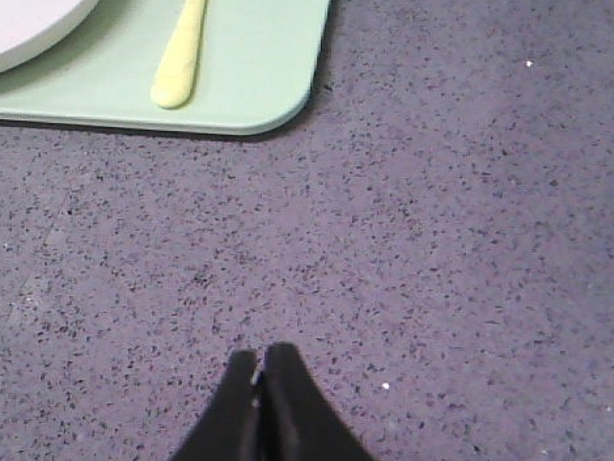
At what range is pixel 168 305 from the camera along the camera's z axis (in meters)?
0.284

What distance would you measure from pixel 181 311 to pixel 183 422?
5.0 cm

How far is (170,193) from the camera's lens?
1.052ft

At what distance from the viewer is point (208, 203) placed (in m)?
0.315

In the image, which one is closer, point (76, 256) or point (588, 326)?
point (588, 326)

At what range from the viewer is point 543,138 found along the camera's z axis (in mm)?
323

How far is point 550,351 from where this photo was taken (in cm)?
26.2

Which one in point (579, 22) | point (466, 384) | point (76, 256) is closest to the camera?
point (466, 384)

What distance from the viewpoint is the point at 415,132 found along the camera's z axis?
1.087ft

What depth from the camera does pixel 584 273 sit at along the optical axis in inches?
11.04

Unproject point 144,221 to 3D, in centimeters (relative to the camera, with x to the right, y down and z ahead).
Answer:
(-8.0, -0.4, 31.2)

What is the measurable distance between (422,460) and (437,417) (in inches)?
0.69

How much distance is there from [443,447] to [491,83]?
0.194m

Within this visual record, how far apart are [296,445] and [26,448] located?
21.2 centimetres

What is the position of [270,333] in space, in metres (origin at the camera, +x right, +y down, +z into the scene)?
(-0.016, 0.044, 0.273)

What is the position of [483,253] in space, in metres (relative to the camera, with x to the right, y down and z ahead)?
(0.077, 0.010, 0.289)

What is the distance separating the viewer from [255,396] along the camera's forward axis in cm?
9.4

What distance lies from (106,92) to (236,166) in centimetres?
9.8

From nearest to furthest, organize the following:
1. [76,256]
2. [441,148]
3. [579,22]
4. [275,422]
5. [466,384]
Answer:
1. [275,422]
2. [466,384]
3. [76,256]
4. [441,148]
5. [579,22]

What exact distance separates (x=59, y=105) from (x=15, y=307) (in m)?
0.127

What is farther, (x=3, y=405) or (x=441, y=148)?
(x=441, y=148)

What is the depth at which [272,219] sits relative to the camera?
0.307m

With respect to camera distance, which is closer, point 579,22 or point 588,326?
point 588,326
